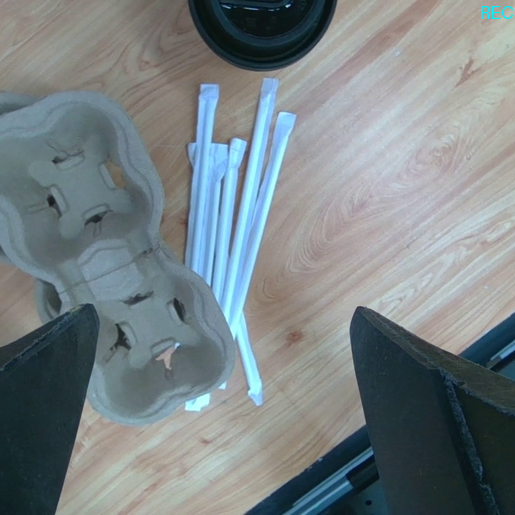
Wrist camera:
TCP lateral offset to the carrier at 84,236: 95 mm left
